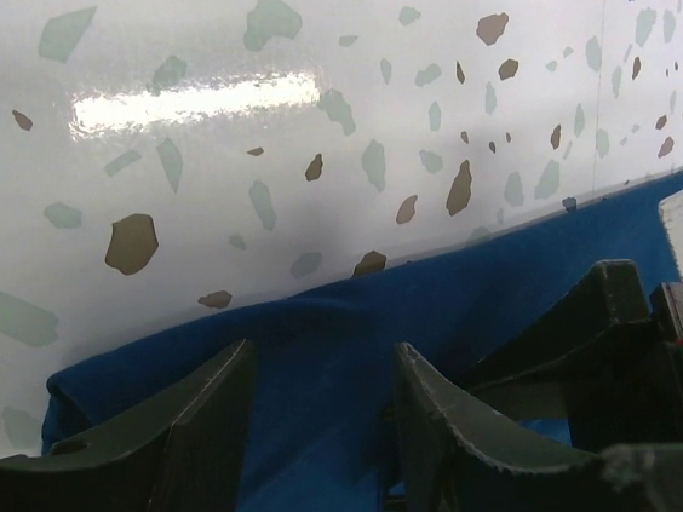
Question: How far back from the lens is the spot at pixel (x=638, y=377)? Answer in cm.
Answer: That's 13.9 cm.

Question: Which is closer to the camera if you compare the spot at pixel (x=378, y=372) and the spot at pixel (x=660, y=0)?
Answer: Closer: the spot at pixel (x=378, y=372)

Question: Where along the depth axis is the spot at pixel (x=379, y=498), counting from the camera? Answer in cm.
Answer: Estimated at 21.1 cm.

